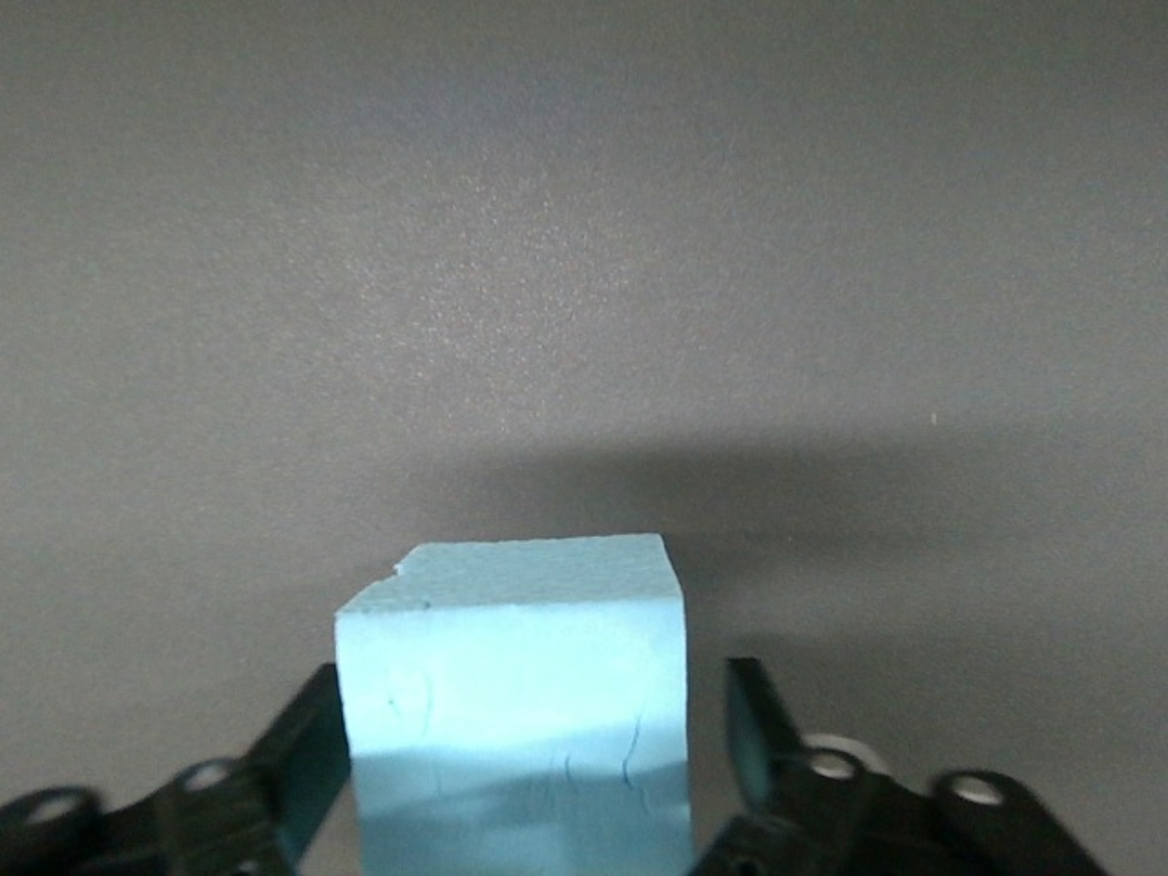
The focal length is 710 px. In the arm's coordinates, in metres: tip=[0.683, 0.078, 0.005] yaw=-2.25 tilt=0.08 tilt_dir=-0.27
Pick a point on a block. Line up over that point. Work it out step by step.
Block: pixel (519, 701)
Going straight down, the gripper lands at: (545, 713)
Offset right in the image ~ 0.001 m
Offset up in the image ~ 0.024 m
Image right, in the arm's axes = (cos(yaw), sin(yaw)) = (cos(-2.25), sin(-2.25)) = (-0.628, -0.778)
Image up, in the arm's axes = (-sin(yaw), cos(yaw)) = (0.778, -0.628)
Move = offset right * image right + offset up * image up = 0.001 * (-0.628, -0.778) + 0.024 * (0.778, -0.628) = (0.018, -0.016) m
New position = tip + move = (0.683, 0.078) + (0.018, -0.016) = (0.701, 0.062) m
Distance to move = sqrt(0.018**2 + (-0.016)**2) = 0.024 m
Already lined up (within 0.02 m)? 0.024 >= 0.02, so no
